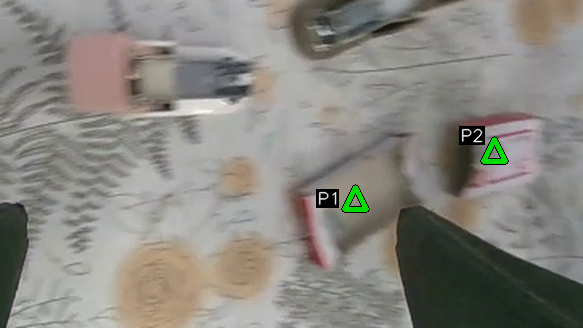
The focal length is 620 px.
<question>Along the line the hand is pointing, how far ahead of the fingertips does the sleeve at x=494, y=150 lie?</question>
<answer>~0.131 metres.</answer>
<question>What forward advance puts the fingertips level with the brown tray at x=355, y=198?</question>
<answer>~0.092 metres.</answer>
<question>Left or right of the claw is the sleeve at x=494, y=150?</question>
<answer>Right.</answer>
